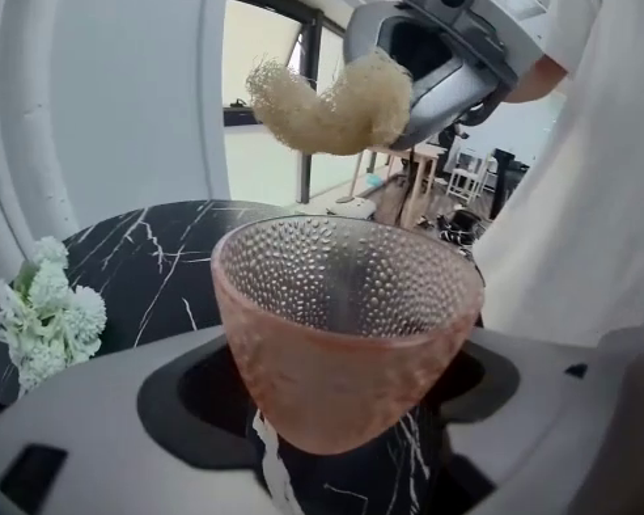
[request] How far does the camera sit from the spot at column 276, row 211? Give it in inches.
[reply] 16.8 inches
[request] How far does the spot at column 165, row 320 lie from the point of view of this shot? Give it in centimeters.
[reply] 20.1 centimeters
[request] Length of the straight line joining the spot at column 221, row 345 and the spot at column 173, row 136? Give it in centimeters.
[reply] 86.0 centimeters
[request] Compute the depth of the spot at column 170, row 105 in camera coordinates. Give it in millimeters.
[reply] 492 millimeters
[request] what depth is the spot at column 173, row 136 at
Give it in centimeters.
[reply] 56.7 centimeters
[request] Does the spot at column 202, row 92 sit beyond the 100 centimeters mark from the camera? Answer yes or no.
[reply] No
